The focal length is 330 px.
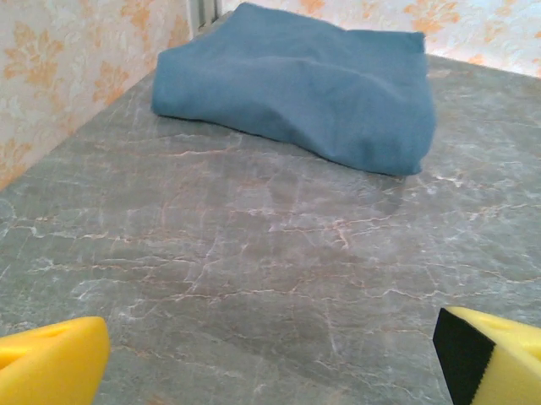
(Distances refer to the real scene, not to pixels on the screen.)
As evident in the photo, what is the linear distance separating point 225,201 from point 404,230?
12.2 cm

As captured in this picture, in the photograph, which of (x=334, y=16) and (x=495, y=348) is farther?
(x=334, y=16)

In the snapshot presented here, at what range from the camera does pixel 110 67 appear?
1.157ft

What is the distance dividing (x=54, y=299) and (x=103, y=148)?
12.3 centimetres

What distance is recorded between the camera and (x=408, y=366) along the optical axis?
166 mm

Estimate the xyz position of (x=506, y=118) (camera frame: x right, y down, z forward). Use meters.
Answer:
(0.229, -0.081, 0.313)

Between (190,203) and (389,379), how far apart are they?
155mm

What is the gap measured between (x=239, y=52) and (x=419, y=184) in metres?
0.196

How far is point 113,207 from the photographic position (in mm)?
222

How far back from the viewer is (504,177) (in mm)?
260

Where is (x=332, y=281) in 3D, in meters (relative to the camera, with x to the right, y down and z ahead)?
(0.039, 0.046, 0.194)

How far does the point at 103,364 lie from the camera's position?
93 millimetres

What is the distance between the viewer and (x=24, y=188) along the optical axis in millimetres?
228

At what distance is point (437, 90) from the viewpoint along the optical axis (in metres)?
0.340

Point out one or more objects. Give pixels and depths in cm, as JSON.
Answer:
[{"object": "blue t-shirt", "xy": [304, 80], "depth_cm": 25.6}]

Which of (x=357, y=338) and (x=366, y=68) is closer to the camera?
(x=357, y=338)

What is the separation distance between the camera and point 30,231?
0.676ft

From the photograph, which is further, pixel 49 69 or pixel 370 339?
pixel 49 69
